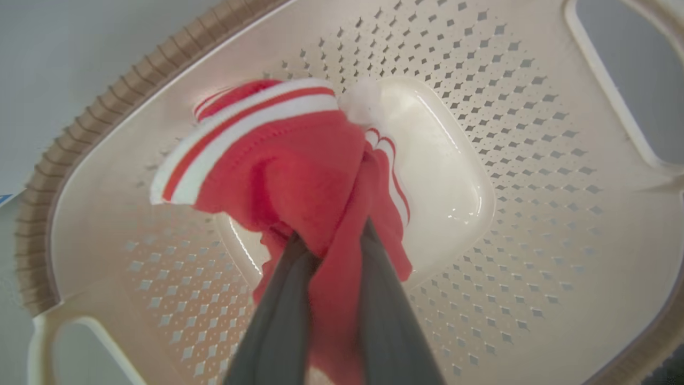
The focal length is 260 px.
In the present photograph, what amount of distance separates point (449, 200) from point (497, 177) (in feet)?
0.160

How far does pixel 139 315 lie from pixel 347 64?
0.640 ft

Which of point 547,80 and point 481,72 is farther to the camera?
point 481,72

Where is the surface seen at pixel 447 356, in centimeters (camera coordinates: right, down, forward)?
(7.8, 12.4, 18.8)

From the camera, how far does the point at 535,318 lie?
176mm

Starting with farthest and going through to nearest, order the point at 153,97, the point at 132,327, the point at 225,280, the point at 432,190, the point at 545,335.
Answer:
the point at 432,190 → the point at 225,280 → the point at 545,335 → the point at 132,327 → the point at 153,97

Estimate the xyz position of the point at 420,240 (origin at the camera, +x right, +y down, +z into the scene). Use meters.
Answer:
(0.081, 0.055, 0.262)

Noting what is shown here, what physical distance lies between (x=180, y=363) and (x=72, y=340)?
0.185 feet

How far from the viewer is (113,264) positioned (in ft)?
0.455

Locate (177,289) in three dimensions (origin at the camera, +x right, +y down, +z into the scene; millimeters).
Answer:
(-104, 67, 169)

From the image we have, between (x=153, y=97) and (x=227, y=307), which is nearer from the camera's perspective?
(x=153, y=97)

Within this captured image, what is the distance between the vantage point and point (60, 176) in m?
0.107

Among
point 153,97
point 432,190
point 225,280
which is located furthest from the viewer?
point 432,190

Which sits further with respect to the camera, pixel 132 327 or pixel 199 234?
pixel 199 234

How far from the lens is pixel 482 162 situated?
0.830 feet

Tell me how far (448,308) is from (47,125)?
34.5 cm

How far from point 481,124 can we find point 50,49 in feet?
0.998

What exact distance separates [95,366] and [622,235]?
0.296 meters

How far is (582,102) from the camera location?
0.156 m

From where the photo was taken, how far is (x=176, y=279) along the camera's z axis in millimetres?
171

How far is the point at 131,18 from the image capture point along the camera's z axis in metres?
0.144

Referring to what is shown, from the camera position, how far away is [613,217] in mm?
163

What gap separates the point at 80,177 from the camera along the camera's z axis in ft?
0.375
